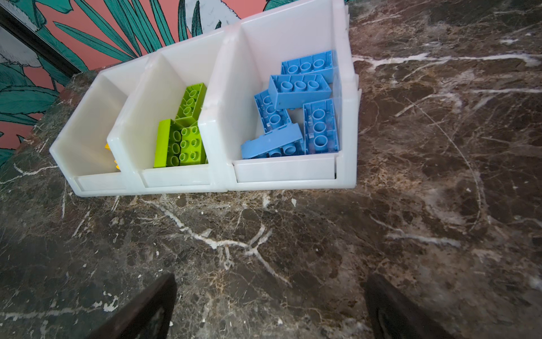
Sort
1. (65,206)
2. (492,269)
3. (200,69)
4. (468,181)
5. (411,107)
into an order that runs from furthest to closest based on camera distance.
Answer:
(65,206), (200,69), (411,107), (468,181), (492,269)

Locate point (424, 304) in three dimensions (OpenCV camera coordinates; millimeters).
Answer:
(110, 85, 133)

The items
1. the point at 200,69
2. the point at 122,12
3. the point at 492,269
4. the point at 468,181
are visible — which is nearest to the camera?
the point at 492,269

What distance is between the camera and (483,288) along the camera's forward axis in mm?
128

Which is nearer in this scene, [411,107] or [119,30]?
[411,107]

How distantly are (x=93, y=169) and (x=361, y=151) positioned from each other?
0.364 m

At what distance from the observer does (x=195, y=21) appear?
0.422 m

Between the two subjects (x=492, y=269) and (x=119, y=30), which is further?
(x=119, y=30)

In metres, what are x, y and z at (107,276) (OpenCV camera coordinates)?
(-0.197, 0.115, 0.231)

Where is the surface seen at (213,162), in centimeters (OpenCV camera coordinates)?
(-5.3, -1.2, 18.1)

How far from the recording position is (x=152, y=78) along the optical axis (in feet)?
0.797

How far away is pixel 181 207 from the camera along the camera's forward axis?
23.8 centimetres

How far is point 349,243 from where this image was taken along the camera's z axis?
0.538ft

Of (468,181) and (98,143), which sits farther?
(98,143)

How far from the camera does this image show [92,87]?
28.8 centimetres

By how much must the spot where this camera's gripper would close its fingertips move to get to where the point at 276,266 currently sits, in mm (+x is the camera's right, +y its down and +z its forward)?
(8, 28, 81)

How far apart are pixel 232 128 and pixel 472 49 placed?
0.265m

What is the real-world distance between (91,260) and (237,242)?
8.40 inches

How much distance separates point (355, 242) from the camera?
16.3cm

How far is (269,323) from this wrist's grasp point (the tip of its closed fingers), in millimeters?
91

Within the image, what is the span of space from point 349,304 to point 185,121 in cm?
27.3

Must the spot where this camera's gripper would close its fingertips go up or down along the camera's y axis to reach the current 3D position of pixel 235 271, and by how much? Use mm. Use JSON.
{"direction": "down", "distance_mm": 37}

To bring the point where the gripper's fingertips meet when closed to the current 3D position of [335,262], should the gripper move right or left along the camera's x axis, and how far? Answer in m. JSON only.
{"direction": "right", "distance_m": 0.058}

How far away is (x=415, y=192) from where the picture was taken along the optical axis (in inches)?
6.46

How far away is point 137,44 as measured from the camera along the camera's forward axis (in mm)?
498

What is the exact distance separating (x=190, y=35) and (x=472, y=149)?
54.6cm
